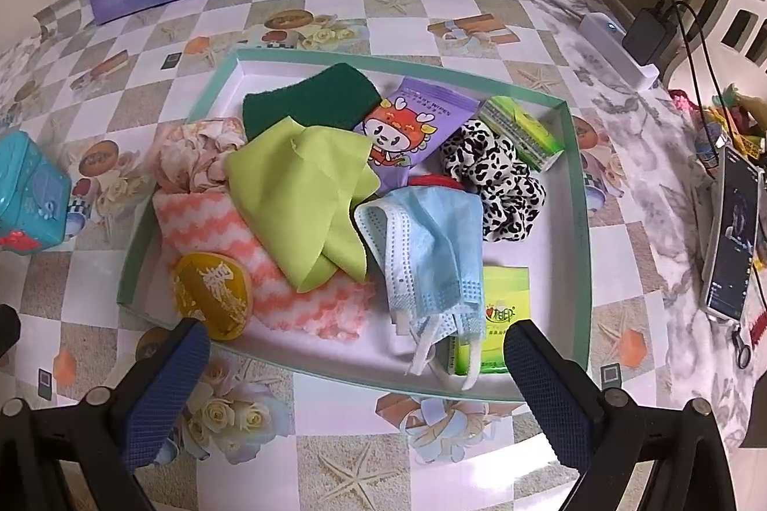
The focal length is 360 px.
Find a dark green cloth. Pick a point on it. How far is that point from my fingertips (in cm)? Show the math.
Where the fingertips would meet: pixel (356, 314), depth ≈ 12.9 cm
Dark green cloth: pixel (336, 97), depth ≈ 24.4 cm
Ahead = object depth - fingertip depth = 24.4 - 12.9 = 11.5 cm
Right of the fingertips ≈ -1.4 cm
Down from the fingertips ≈ -12.1 cm
Straight-line distance = √(ahead² + right² + down²) = √(11.5² + (-1.4)² + (-12.1)²) = 16.8 cm
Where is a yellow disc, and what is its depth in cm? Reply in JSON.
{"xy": [210, 285], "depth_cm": 17.6}
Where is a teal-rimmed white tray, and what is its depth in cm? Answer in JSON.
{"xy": [557, 256], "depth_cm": 22.0}
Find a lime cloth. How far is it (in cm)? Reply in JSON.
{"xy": [297, 183], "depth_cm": 16.8}
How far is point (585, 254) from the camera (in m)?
0.195
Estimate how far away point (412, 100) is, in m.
0.231
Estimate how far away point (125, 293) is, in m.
0.195
